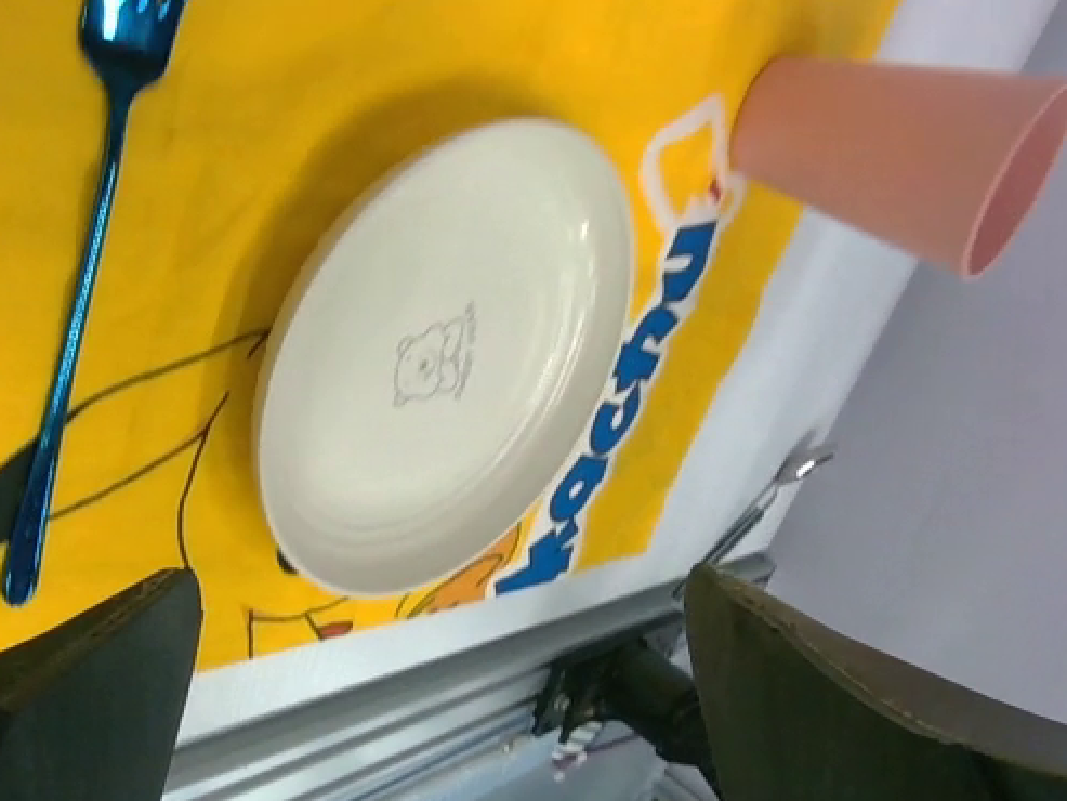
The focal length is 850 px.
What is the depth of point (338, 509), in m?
0.342
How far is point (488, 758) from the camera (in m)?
0.601
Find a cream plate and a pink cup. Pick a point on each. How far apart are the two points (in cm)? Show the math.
Cream plate: pixel (444, 345), depth ≈ 34.5 cm
Pink cup: pixel (929, 159), depth ≈ 36.1 cm
Gap in the image plane ≈ 22.5 cm
Depth gap = 36.1 - 34.5 = 1.6 cm
Distance = sqrt(gap in the image plane^2 + depth gap^2) = sqrt(22.5^2 + 1.6^2) = 22.6 cm
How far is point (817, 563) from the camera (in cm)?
87.3
